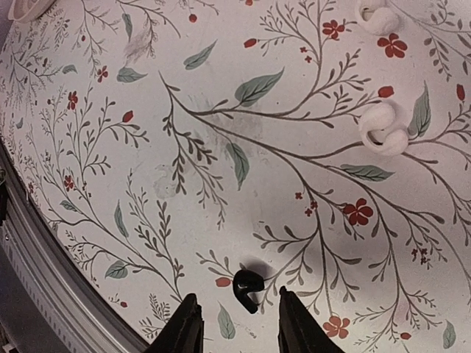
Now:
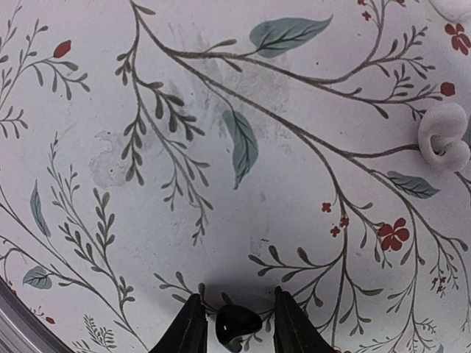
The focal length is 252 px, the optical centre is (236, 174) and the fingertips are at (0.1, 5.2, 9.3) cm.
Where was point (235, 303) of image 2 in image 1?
[249, 271]
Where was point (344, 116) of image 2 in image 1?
[300, 133]
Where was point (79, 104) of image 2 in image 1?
[144, 150]
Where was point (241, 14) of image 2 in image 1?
[228, 82]
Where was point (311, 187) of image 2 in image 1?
[286, 183]
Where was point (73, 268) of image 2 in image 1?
[143, 257]
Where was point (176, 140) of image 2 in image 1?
[202, 165]
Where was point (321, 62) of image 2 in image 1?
[280, 101]
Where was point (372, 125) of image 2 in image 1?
[322, 135]
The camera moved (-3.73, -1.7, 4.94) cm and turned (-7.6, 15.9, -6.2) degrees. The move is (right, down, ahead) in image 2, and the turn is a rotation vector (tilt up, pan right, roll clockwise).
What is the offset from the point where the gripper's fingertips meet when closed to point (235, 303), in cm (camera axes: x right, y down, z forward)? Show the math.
In image 1: (249, 271)
Lens distortion: large, but it mostly cancels out here
Corrected for the turn = (249, 271) rotated by (7.6, -15.9, 6.2) degrees = (170, 233)
Parallax in y = 233 - 303 = -70 px
Pixels from centre = 233 - 174 = 59 px
Depth = (focal length × move down - pixels from centre × move ahead) / parallax = (252 × (-1.7) - 59 × 4.94) / (-70) = (-428.4 - 291.46) / (-70) = -719.86 / (-70) = 10.3 cm
Right of the camera ≈ 0.0 cm
Down from the camera ≈ 5.8 cm
Offset = (right, down, depth) - fingertips = (0.0, 5.8, 10.3) - (0.1, 5.2, 9.3) = (-0.1, 0.6, 1.0) cm
Between the fingers? maybe
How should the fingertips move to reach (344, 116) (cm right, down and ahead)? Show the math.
In image 1: (300, 133)
Lens distortion: large, but it mostly cancels out here
Corrected for the turn = (300, 133) rotated by (7.6, -15.9, 6.2) degrees = (235, 103)
Parallax in x = 235 - 344 = -109 px
Pixels from centre = 235 - 236 = -1 px
Depth = (focal length × move right - pixels from centre × move ahead) / parallax = (252 × (-3.73) - (-1) × 4.94) / (-109) = (-939.96 - (-4.94)) / (-109) = -935.02 / (-109) = 8.6 cm
Right of the camera ≈ 4.0 cm
Down from the camera ≈ -2.2 cm
Offset = (right, down, depth) - fingertips = (4.0, -2.2, 8.6) - (0.1, 5.2, 9.3) = (3.9, -7.4, -0.7) cm
Between the fingers? no
